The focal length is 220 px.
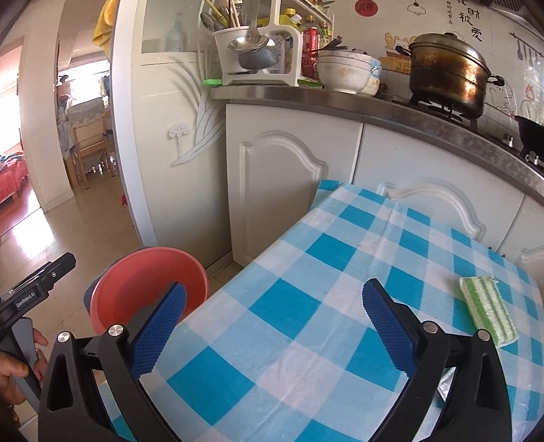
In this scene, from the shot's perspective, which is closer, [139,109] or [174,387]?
[174,387]

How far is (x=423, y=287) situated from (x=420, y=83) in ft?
1.74

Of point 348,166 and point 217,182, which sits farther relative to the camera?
point 217,182

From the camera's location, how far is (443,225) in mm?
365

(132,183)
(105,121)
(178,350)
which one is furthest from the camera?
(105,121)

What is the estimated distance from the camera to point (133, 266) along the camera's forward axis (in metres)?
0.36

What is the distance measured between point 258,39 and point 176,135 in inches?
14.55

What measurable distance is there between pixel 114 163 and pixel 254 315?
2.69m

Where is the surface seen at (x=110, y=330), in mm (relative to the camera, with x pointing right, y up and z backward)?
(-65, -44, -62)

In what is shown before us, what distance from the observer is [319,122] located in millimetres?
454

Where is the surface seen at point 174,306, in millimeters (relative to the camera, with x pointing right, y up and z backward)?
(-49, -43, -97)

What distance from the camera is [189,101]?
0.57m

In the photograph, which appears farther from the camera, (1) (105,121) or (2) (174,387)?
(1) (105,121)

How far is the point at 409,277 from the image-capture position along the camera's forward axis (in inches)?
9.86

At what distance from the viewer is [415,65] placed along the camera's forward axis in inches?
15.54

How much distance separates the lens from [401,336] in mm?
66

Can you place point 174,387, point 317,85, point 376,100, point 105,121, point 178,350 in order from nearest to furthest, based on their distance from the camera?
1. point 174,387
2. point 178,350
3. point 376,100
4. point 317,85
5. point 105,121

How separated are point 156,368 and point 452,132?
1.757ft

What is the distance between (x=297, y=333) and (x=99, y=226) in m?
1.68

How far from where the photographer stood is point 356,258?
0.920ft

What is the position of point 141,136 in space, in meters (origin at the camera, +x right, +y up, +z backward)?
(-0.355, 0.229, -0.488)

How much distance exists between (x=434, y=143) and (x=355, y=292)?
0.33m

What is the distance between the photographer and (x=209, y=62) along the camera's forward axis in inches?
20.96
